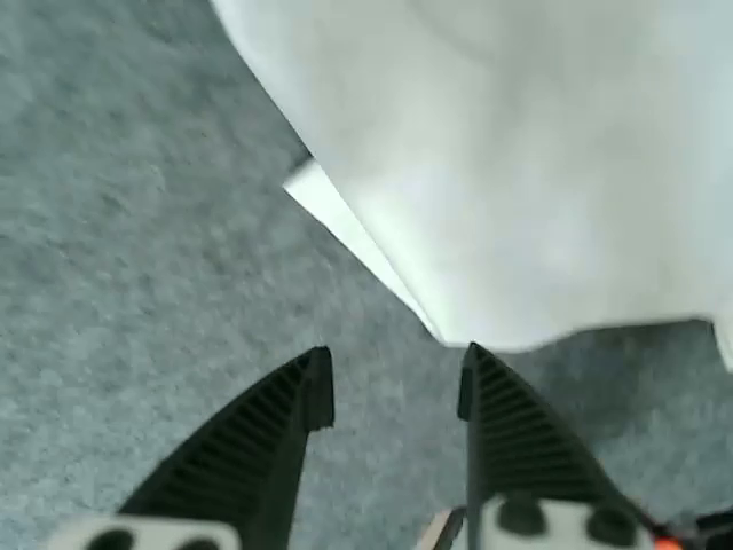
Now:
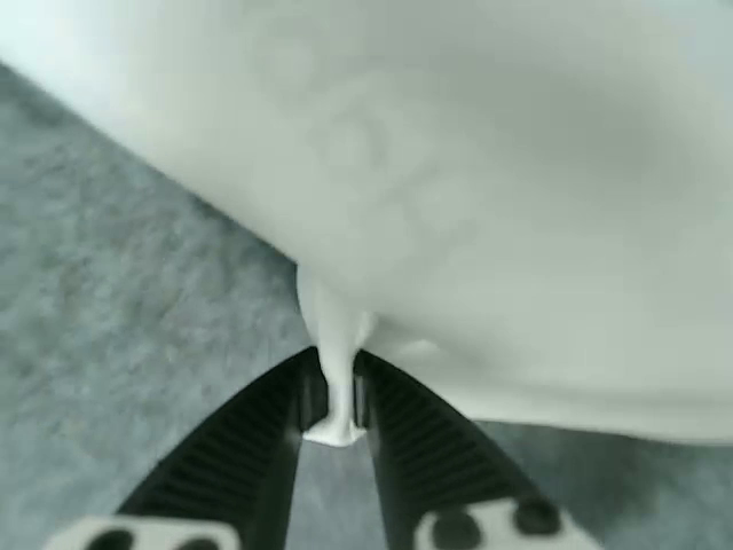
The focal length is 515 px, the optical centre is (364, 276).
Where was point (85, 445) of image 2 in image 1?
[245, 334]
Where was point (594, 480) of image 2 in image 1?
[603, 395]
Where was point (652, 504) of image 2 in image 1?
[643, 420]
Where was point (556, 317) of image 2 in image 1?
[591, 259]
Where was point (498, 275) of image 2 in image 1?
[557, 225]
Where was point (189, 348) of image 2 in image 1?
[337, 264]
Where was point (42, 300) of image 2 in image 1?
[248, 220]
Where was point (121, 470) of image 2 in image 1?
[266, 357]
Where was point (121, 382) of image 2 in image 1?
[284, 286]
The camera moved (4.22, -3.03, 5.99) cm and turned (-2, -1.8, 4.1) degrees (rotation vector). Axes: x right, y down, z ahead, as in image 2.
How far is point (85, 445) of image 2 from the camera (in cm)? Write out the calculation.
Match in image 1: (245, 334)
Lens distortion: small
With the camera's turn undone = (245, 334) rotated by (2, 1.8, -4.1) degrees = (266, 323)
Parallax in x = 266 - 85 = 181 px
Pixels from centre = 266 - 364 = -98 px
Depth = (focal length * move right - pixels from centre * move ahead) / parallax = (515 * 4.22 - (-98) * 5.99) / 181 = (2173.3 - (-587.02)) / 181 = 2760.32 / 181 = 15.3 cm
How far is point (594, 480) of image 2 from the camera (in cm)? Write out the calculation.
Match in image 1: (603, 395)
Lens distortion: small
With the camera's turn undone = (603, 395) rotated by (2, 1.8, -4.1) degrees = (629, 360)
Parallax in y = 360 - 480 = -120 px
Pixels from centre = 360 - 276 = 84 px
Depth = (focal length * move down - pixels from centre * move ahead) / parallax = (515 * (-3.03) - 84 * 5.99) / (-120) = (-1560.45 - 503.16) / (-120) = -2063.61 / (-120) = 17.2 cm
